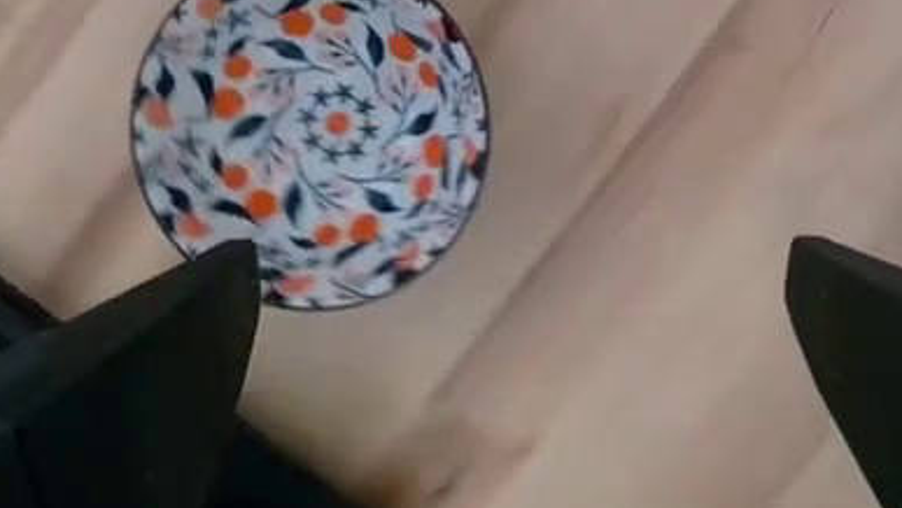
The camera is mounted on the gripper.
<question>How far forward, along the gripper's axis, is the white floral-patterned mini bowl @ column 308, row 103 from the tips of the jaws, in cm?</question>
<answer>19</answer>
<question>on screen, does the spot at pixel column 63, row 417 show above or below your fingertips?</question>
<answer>below</answer>
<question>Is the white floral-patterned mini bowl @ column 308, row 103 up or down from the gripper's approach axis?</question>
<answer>down</answer>
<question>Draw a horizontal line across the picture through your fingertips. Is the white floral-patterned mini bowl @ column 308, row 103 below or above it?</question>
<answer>above</answer>
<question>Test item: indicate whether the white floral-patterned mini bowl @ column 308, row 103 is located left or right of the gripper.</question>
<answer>left</answer>
